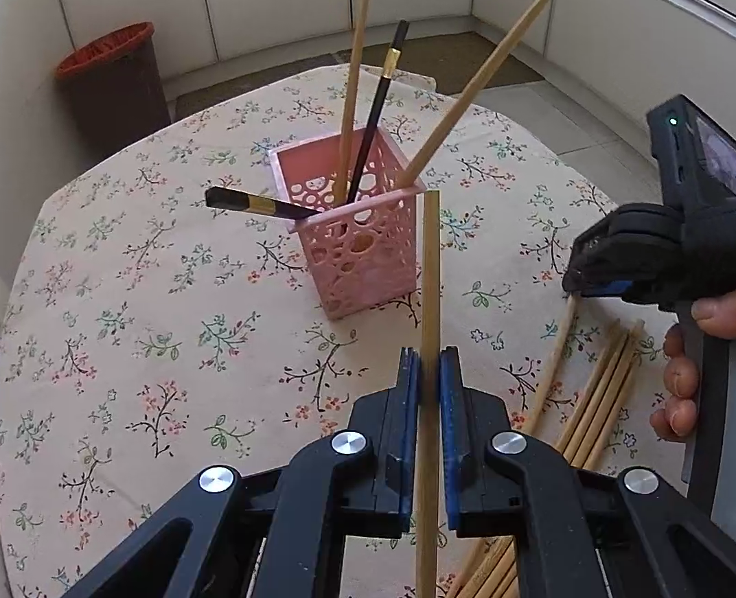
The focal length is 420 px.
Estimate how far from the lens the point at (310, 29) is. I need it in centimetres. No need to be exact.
104 cm.
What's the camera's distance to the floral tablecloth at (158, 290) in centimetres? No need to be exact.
33 cm.
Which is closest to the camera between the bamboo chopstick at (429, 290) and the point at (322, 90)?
The bamboo chopstick at (429, 290).
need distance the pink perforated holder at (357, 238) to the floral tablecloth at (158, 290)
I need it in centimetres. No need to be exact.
20 cm.
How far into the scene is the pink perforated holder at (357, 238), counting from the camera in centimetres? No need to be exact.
24 cm.
